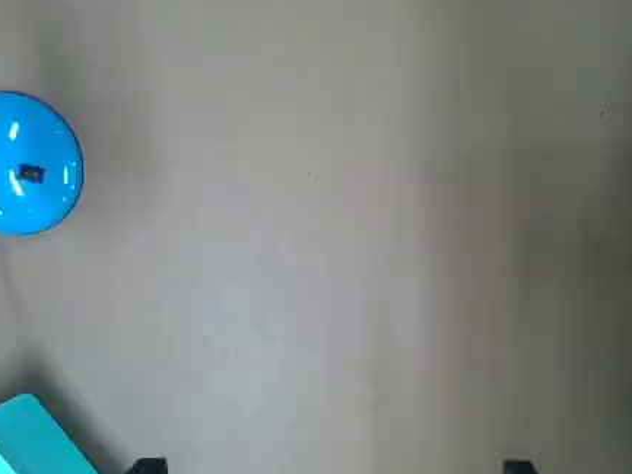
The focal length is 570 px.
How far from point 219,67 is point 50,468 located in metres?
0.44

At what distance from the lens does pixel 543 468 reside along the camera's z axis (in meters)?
0.59

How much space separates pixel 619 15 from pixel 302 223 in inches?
14.72

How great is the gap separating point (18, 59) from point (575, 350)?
2.107 ft

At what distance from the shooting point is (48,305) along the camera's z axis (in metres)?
0.62

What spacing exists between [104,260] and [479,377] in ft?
1.36

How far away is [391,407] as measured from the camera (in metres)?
0.60

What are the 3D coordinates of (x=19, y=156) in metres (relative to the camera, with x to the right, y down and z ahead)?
(-0.284, -0.076, 0.580)

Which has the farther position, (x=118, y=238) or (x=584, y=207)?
(x=118, y=238)

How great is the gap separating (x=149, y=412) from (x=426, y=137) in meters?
0.42

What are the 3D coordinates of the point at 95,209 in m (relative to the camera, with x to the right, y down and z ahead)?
(-0.225, -0.027, 0.608)

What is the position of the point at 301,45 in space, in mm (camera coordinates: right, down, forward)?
(-13, -186, 575)

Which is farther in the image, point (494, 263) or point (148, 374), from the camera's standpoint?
point (148, 374)

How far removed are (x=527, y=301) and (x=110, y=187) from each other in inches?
17.64

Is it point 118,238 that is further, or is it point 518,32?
point 118,238

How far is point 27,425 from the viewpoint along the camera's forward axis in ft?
1.94

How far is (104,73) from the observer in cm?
59.4

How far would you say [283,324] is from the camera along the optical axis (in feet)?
1.98

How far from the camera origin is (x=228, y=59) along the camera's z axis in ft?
1.91

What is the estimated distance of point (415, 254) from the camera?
1.913ft

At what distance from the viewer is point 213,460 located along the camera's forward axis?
62.3 cm
